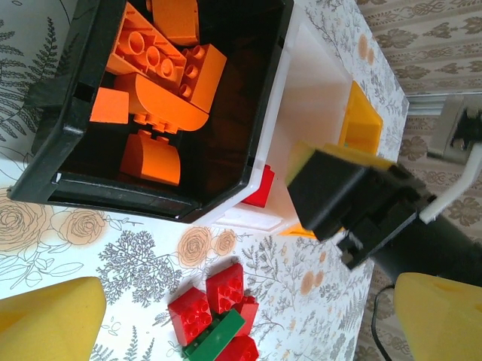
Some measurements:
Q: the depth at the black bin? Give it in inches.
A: 4.8 inches.
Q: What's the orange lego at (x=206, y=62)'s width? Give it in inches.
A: 1.0 inches.
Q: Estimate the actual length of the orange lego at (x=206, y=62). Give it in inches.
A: 1.8 inches.
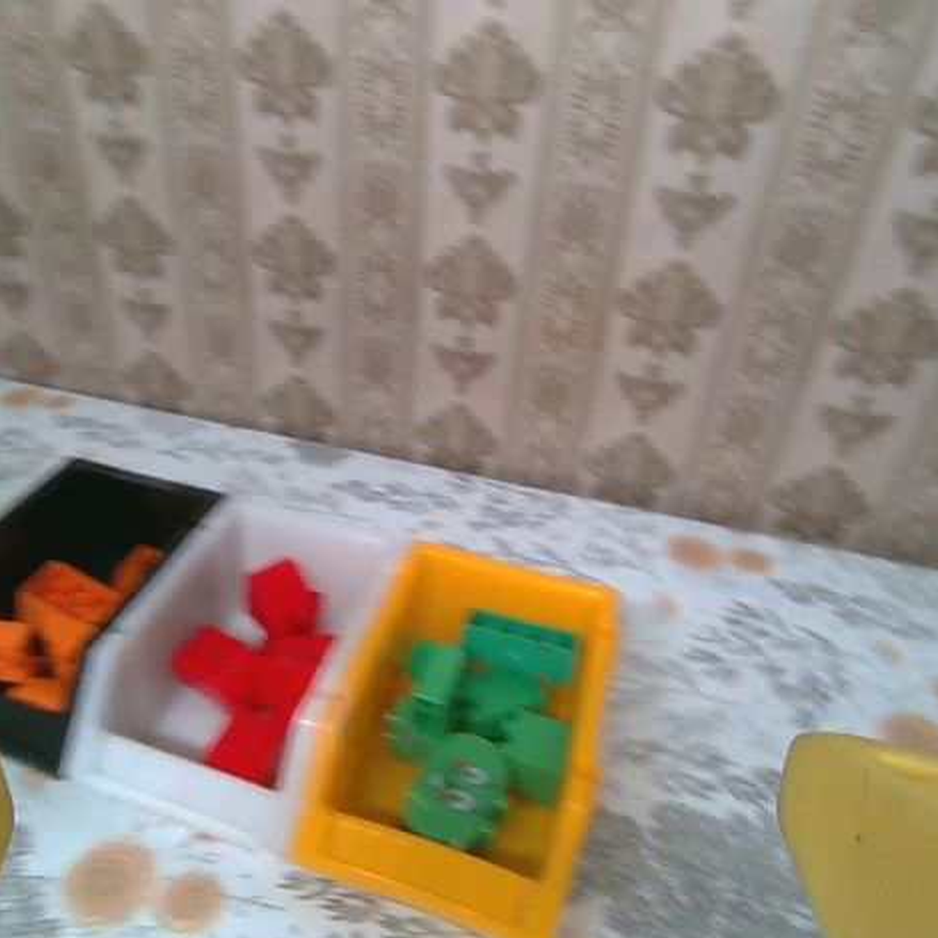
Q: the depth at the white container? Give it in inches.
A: 19.2 inches.
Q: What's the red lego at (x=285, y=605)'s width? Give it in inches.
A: 1.6 inches.
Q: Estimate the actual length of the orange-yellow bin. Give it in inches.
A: 7.1 inches.
